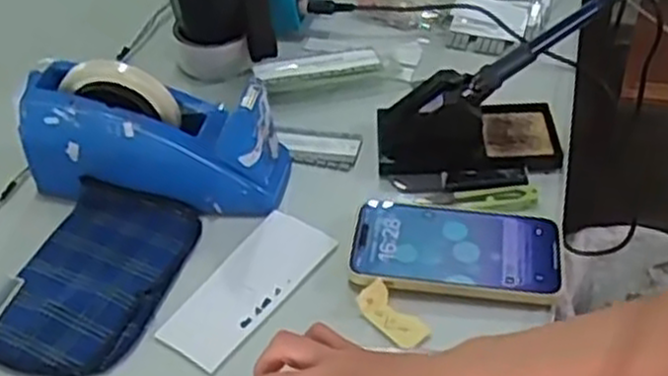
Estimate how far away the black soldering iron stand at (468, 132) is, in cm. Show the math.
Endpoints: (376, 139), (554, 122)
True size ≈ 15.7 cm
Apparent size = √((554 - 376)² + (139 - 122)²) = 179 px
Focal length ≈ 780 px
Depth = focal length × true size / apparent size = 780 × 15.7 / 179 = 68.4 cm
